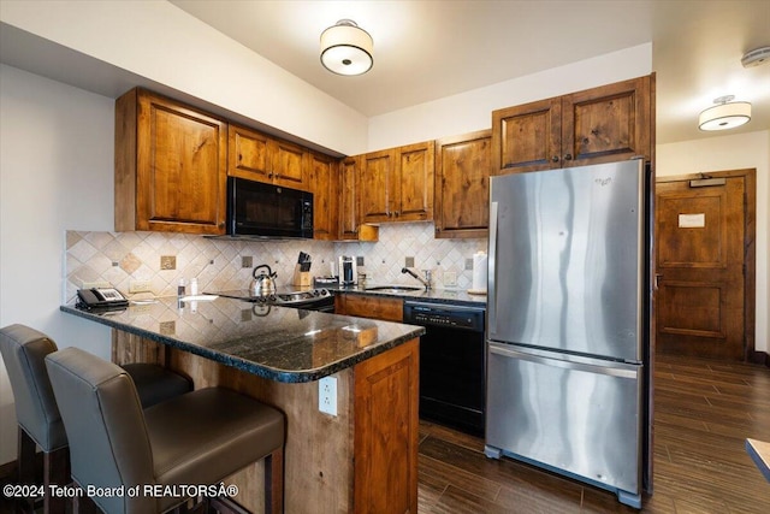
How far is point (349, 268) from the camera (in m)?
3.414
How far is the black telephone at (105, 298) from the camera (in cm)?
190.4
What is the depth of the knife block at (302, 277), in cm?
322.5
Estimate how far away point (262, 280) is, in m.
2.561
